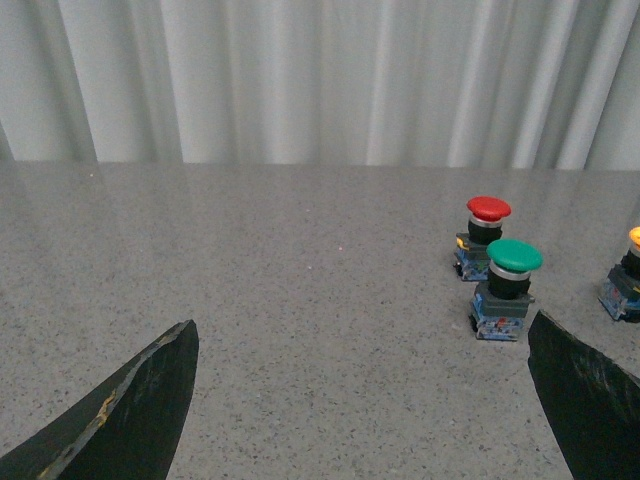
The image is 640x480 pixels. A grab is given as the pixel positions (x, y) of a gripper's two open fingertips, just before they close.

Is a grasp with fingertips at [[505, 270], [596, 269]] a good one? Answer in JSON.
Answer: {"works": false, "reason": "finger_hits_object"}

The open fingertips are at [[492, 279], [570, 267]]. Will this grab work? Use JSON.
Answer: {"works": false, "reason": "finger_hits_object"}

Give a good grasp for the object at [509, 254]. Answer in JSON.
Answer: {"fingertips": [[466, 273], [549, 296]]}

